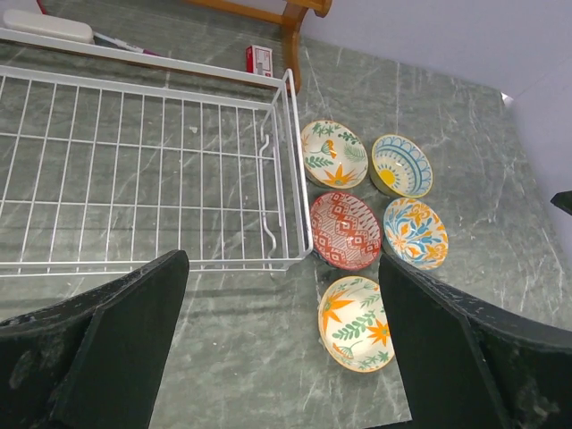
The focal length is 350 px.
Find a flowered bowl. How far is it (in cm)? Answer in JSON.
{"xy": [416, 234], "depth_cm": 59.4}
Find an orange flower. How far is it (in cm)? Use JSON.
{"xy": [380, 331], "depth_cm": 48.3}
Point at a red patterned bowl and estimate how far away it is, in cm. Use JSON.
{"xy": [346, 231], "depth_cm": 54.6}
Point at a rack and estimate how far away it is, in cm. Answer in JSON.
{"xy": [121, 173], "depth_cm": 47.3}
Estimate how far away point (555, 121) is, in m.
0.825
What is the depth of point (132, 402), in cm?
9.9
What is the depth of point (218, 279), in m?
0.464
